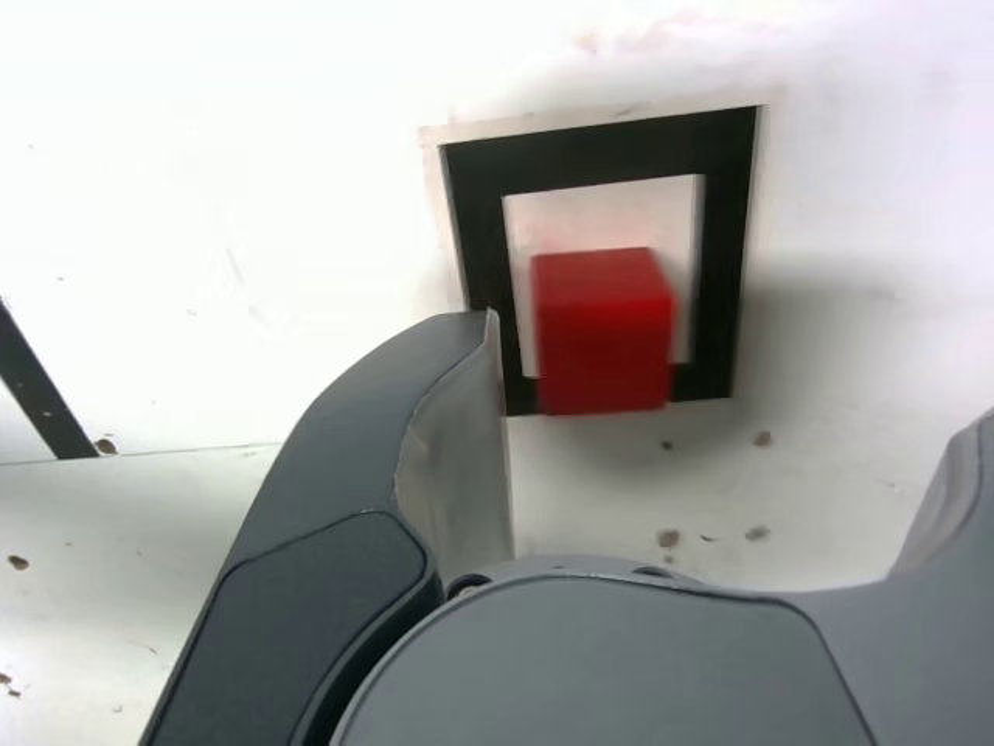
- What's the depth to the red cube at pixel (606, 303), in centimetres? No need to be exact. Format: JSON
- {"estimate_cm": 17}
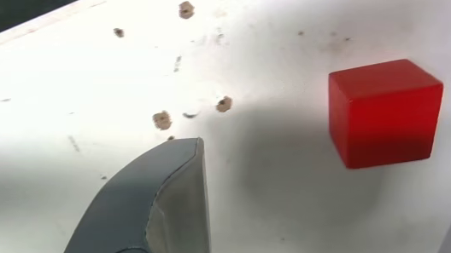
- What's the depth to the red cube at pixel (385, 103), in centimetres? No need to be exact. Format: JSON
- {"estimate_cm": 15}
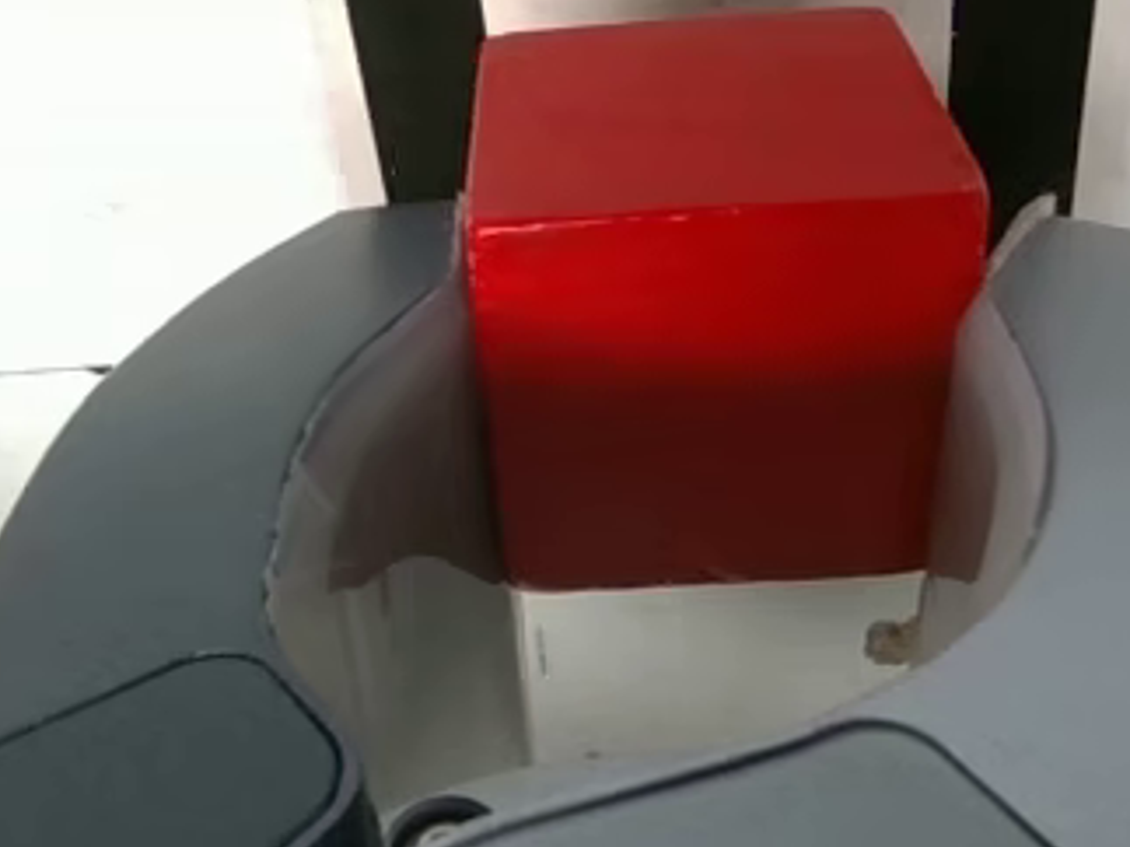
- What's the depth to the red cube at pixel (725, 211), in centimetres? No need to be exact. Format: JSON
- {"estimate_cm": 10}
